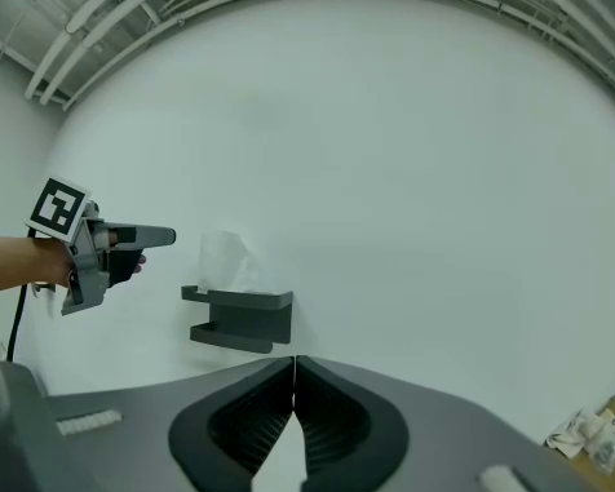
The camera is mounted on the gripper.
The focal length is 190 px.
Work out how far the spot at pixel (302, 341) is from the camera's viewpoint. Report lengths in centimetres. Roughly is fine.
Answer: 36 cm or so.
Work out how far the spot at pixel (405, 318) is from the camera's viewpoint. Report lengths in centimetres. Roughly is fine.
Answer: 34 cm or so.
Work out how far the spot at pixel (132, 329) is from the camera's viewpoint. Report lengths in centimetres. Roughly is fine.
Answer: 42 cm or so.
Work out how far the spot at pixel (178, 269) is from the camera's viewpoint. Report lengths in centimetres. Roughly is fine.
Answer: 41 cm or so.
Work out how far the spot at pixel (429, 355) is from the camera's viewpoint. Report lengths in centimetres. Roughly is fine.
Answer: 32 cm or so.
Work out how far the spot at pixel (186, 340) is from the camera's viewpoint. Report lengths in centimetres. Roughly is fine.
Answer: 39 cm or so.
